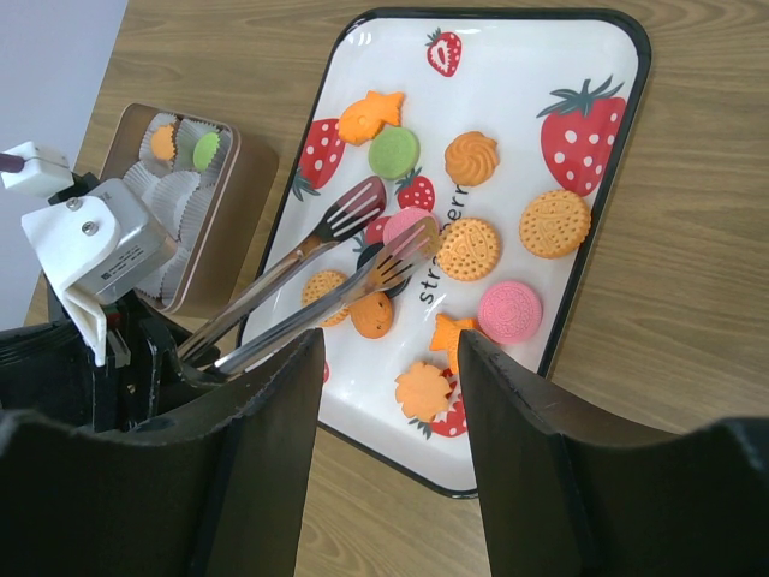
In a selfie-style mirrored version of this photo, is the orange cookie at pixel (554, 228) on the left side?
yes
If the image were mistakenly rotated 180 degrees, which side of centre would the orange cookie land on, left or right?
left
